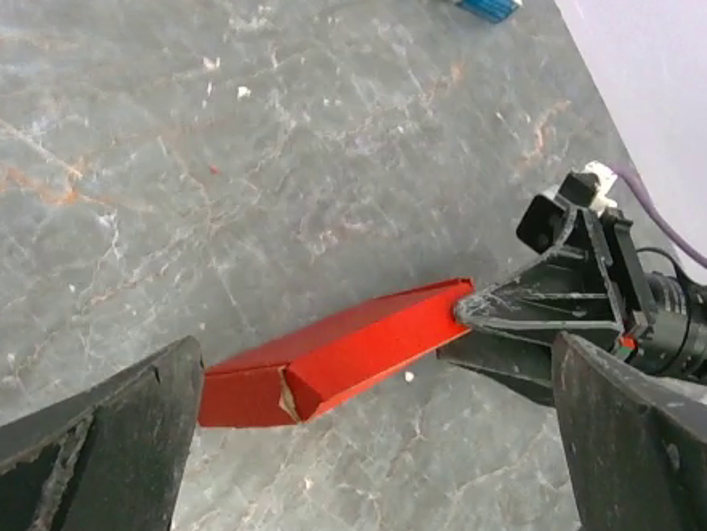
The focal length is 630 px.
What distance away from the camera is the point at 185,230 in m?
0.332

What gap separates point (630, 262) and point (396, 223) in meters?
0.157

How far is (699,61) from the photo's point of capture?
66.6 centimetres

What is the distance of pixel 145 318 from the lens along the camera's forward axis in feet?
0.994

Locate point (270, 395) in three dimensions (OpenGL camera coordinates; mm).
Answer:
(-33, -52, -253)

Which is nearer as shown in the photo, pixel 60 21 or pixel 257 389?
pixel 257 389

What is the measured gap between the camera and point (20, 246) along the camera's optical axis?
0.281 metres

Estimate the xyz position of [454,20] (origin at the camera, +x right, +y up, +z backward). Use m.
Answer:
(0.093, 0.226, -0.575)

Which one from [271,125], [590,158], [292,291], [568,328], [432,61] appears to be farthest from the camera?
[590,158]

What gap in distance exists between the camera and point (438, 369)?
0.406 metres

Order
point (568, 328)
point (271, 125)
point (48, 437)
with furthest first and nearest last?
point (271, 125)
point (568, 328)
point (48, 437)

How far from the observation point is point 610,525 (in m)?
0.109

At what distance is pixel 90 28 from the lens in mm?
342

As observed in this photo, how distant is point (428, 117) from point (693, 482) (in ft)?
1.454

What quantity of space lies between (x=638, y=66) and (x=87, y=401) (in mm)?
755

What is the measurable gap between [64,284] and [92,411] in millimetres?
207

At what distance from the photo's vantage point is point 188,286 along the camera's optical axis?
322 millimetres

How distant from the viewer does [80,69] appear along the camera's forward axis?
330 millimetres

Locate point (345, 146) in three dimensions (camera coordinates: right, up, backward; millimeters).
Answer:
(-5, 80, -427)

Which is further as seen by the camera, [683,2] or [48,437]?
[683,2]

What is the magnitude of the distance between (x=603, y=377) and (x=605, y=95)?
2.347 feet

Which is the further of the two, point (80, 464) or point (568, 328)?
point (568, 328)

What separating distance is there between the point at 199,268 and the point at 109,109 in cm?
9.5
